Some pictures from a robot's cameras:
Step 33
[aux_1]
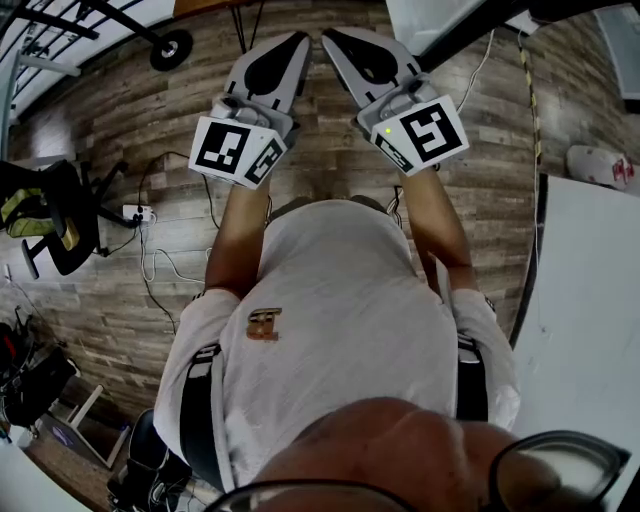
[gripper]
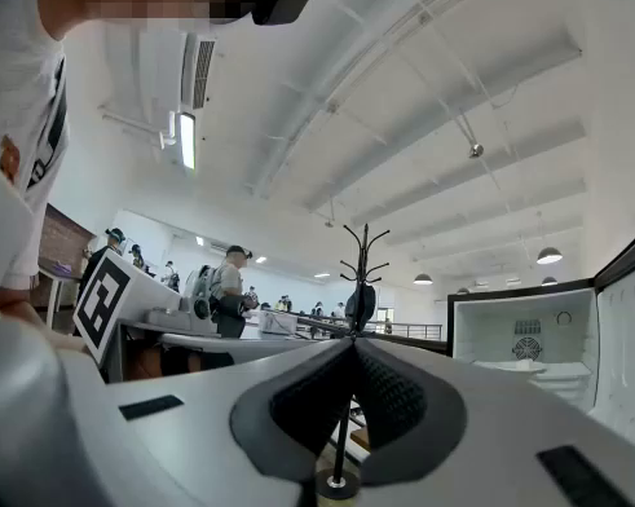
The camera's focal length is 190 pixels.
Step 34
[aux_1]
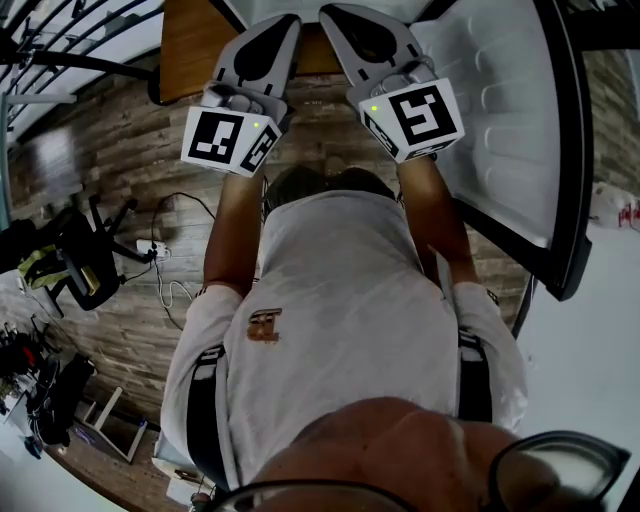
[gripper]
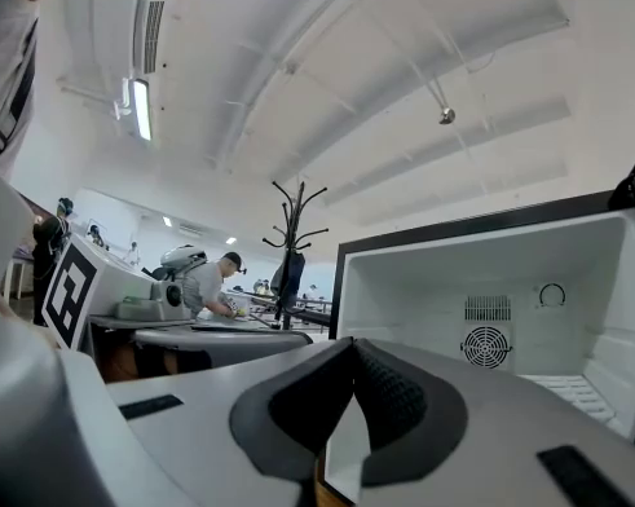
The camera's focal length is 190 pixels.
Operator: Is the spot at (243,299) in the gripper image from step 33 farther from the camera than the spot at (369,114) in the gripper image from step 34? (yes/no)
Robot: no
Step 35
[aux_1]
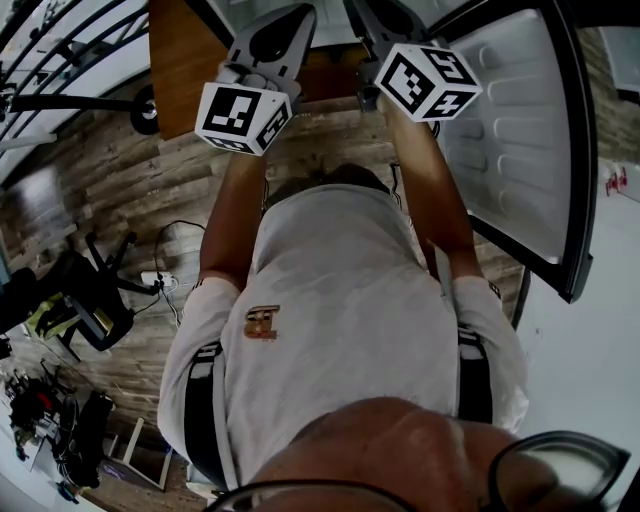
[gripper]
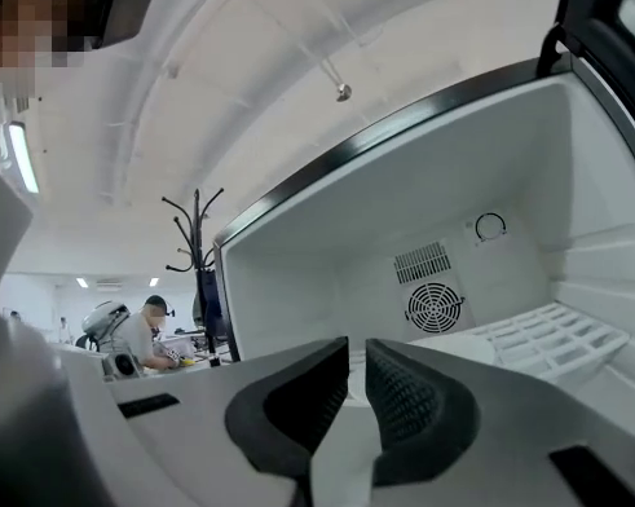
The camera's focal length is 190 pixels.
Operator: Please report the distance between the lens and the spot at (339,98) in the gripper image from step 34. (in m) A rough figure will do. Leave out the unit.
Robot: 2.6
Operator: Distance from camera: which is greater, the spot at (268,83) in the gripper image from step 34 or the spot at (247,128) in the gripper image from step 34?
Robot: spot at (247,128) in the gripper image from step 34
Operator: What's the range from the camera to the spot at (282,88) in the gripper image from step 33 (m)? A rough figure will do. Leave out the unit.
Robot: 2.4
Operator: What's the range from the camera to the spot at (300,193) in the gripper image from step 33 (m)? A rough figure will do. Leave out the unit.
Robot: 5.2
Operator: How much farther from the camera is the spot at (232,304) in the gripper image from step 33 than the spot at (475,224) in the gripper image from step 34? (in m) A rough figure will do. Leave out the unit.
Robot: 1.5
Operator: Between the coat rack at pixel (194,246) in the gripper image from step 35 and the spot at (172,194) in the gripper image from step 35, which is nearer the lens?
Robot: coat rack at pixel (194,246) in the gripper image from step 35
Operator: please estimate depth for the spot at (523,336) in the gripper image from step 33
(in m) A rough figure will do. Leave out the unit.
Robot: 0.5
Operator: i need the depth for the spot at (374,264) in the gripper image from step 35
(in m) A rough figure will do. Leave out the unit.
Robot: 0.4
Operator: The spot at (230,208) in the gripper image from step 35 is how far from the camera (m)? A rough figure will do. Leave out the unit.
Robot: 5.3
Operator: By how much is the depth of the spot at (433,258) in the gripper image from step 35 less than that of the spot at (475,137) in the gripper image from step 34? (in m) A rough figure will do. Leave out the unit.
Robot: 2.2
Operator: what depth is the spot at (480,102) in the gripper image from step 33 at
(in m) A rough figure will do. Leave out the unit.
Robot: 1.6
